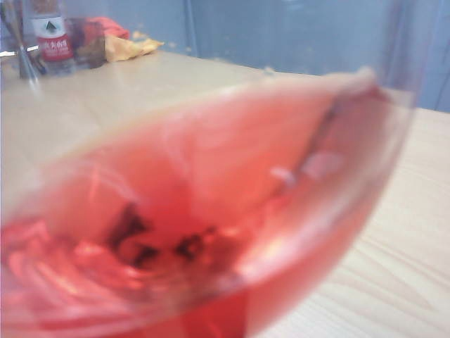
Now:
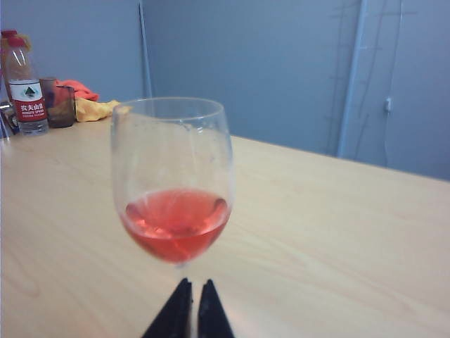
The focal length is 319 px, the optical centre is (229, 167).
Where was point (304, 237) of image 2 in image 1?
[429, 241]
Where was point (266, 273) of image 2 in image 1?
[375, 310]
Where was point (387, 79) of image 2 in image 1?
out of view
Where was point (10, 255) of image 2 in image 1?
out of view
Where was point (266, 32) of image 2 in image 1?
out of view
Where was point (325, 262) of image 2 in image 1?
out of view
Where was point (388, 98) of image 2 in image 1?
out of view
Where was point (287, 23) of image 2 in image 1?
out of view
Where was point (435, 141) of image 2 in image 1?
out of view
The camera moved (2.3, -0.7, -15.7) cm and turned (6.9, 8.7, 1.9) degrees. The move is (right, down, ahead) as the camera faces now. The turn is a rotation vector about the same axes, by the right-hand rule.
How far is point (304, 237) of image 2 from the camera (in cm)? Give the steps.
Match in image 1: (429, 241)
Lens distortion: small
Without the rotation = (429, 241) rotated by (-6.9, -8.7, -1.9) degrees = (375, 270)
Parallax in x = 375 − 304 = 71 px
Pixels from centre = 375 − 229 = 146 px
Depth = (focal length × move right − pixels from centre × move ahead) / parallax = (319 × 2.3 − 146 × (-15.7)) / 71 = (733.7 − (-2292.2)) / 71 = 3025.9 / 71 = 42.6 cm
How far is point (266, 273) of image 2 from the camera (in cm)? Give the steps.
Match in image 1: (375, 310)
Lens distortion: small
Without the rotation = (375, 310) rotated by (-6.9, -8.7, -1.9) degrees = (332, 345)
Parallax in y = 345 − 273 = 72 px
Pixels from centre = 345 − 167 = 178 px
Depth = (focal length × move down − pixels from centre × move ahead) / parallax = (319 × (-0.7) − 178 × (-15.7)) / 72 = (-223.3 − (-2794.6)) / 72 = 2571.3 / 72 = 35.7 cm
